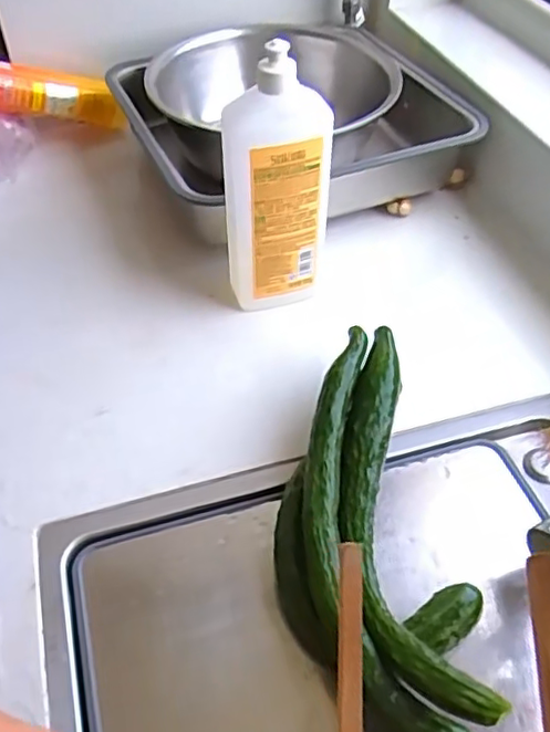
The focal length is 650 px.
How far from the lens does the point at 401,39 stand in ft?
2.999

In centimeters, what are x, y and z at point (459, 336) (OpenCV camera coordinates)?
(21.9, -3.5, 78.9)

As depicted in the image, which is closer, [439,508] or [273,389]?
[439,508]

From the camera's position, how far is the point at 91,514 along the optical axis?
503 millimetres

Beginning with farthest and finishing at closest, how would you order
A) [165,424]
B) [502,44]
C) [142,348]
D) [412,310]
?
[502,44]
[412,310]
[142,348]
[165,424]

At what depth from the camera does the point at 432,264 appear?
75.8 cm

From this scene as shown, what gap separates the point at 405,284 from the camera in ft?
2.488

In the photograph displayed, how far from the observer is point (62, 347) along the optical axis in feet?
2.089

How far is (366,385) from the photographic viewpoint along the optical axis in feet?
1.695

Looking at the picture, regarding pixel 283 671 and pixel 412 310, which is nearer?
pixel 283 671

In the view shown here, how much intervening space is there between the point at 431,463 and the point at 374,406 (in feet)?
0.284

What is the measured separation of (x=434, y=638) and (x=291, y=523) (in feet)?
0.381

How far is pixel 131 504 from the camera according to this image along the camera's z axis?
51.1cm

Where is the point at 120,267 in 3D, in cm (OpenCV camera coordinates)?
(-17.4, -11.1, 72.4)

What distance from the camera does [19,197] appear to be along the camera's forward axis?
792 millimetres

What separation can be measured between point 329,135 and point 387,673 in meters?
0.399

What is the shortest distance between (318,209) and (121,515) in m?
0.308

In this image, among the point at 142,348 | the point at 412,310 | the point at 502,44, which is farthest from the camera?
the point at 502,44

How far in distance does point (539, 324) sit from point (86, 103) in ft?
2.040

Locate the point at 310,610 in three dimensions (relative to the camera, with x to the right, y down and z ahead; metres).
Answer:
(0.023, 0.161, 0.433)

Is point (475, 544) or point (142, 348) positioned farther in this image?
point (142, 348)

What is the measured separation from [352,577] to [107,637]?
23.1 centimetres

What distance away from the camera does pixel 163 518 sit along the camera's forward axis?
50.8cm
